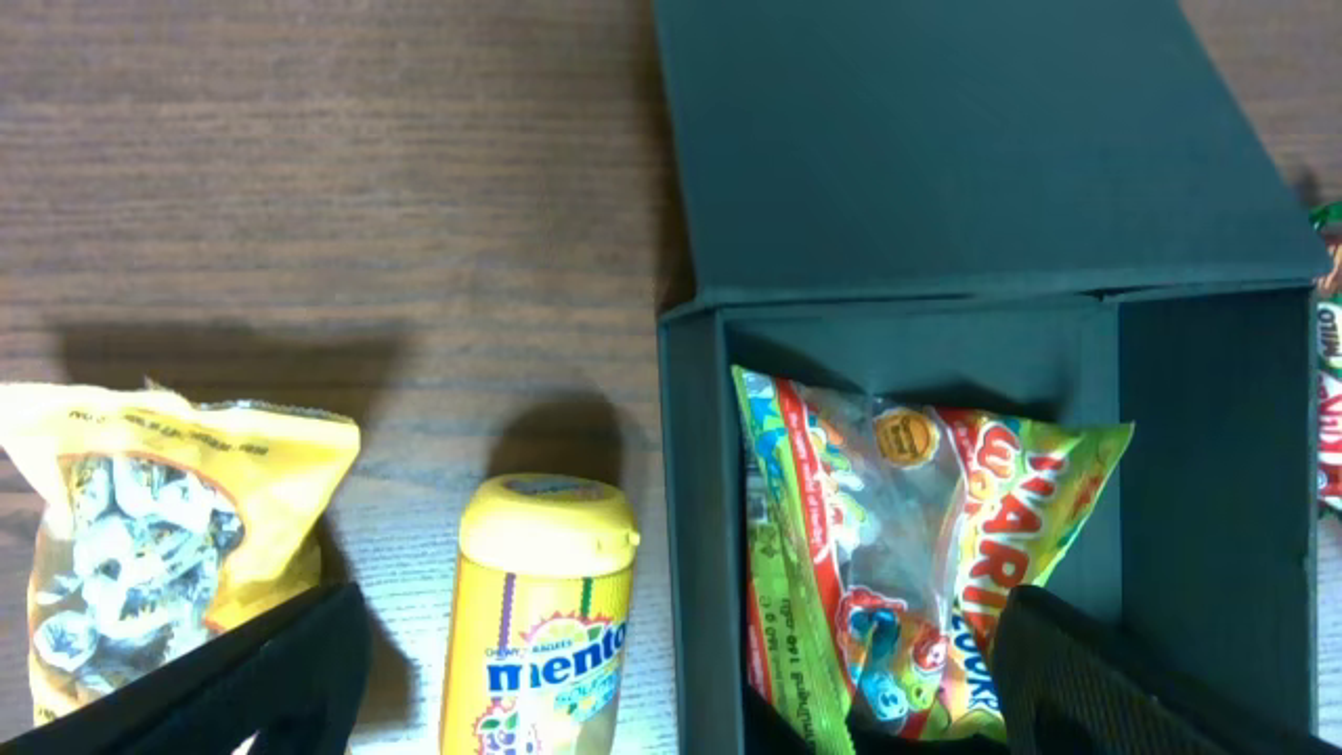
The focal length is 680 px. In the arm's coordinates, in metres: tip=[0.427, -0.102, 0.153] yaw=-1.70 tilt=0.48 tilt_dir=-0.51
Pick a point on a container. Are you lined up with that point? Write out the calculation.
Container: pixel (548, 535)
Spot straight below the gripper: (592, 462)
Offset right in the image ~ -0.016 m
Offset up in the image ~ -0.014 m
Image right, in the arm's axes = (cos(yaw), sin(yaw)) = (cos(-1.70), sin(-1.70)) = (-0.129, -0.992)
Image up, in the arm's axes = (-sin(yaw), cos(yaw)) = (0.992, -0.129)
Move = offset right * image right + offset up * image up = -0.016 * (-0.129, -0.992) + (-0.014) * (0.992, -0.129) = (-0.012, 0.018) m
Target = tip + move = (0.427, -0.102) + (-0.012, 0.018) = (0.415, -0.084) m
Length of the move = sqrt((-0.012)**2 + 0.018**2) = 0.022 m
Lined up (within 0.02 m)? 0.022 >= 0.02, so no
